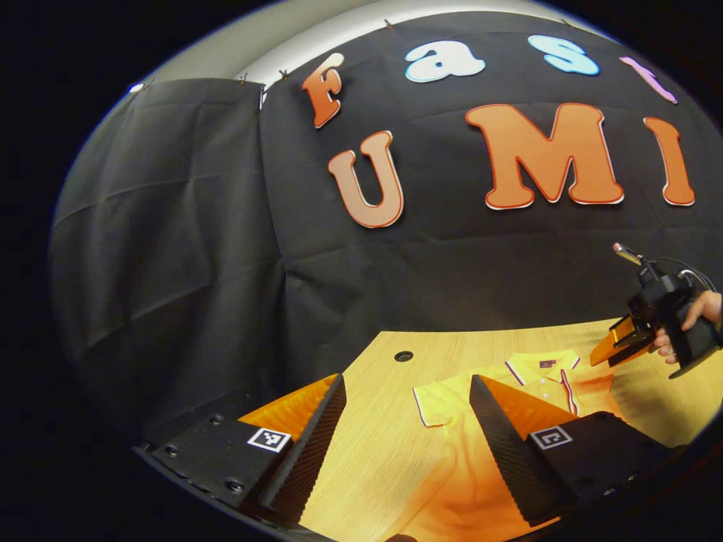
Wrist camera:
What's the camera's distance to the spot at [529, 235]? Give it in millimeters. 515 mm.
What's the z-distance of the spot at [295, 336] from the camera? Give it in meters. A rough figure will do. 0.93 m.
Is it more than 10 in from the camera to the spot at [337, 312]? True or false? True.
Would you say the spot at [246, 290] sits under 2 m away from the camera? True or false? True.
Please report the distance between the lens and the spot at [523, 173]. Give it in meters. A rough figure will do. 0.45 m.
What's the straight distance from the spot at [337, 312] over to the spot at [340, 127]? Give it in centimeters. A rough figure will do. 77 cm.
